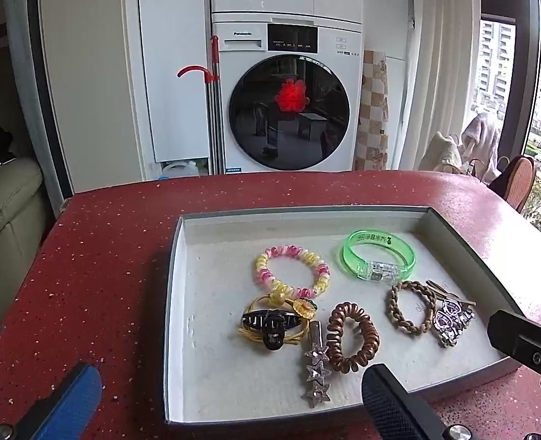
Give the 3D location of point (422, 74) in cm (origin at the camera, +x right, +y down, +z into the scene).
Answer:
(62.3, -61.0, 108.2)

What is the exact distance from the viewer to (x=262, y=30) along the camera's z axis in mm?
1020

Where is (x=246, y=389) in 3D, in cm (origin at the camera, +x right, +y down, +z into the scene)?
(-1.3, 10.7, 17.9)

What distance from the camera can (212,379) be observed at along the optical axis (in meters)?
0.184

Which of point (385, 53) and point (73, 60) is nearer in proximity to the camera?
point (73, 60)

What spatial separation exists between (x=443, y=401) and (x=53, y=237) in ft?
1.439

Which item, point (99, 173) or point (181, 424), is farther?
point (99, 173)

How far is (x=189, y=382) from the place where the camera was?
0.594 feet

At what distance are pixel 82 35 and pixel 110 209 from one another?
0.664 m

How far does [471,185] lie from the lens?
523 mm

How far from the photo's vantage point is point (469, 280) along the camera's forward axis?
0.900ft

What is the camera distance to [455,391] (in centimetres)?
16.7

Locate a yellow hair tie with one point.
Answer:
(253, 307)

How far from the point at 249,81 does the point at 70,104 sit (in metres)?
0.635

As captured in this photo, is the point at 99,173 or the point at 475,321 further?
the point at 99,173

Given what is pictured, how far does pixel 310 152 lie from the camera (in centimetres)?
131.3

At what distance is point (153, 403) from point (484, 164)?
1.041 metres

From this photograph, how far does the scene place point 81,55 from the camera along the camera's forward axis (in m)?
0.696
